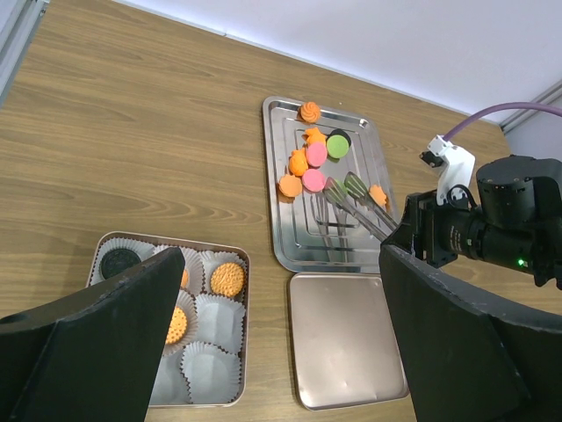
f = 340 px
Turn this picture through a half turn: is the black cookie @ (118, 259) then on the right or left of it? right
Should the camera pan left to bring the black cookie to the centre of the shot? yes
